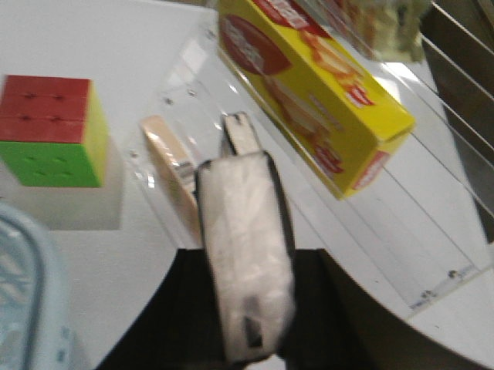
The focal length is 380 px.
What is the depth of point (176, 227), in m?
0.446
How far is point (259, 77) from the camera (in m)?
0.341
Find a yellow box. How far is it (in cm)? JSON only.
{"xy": [338, 117], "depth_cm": 27.7}
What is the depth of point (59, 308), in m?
0.223
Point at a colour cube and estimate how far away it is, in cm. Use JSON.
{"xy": [54, 127], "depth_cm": 38.6}
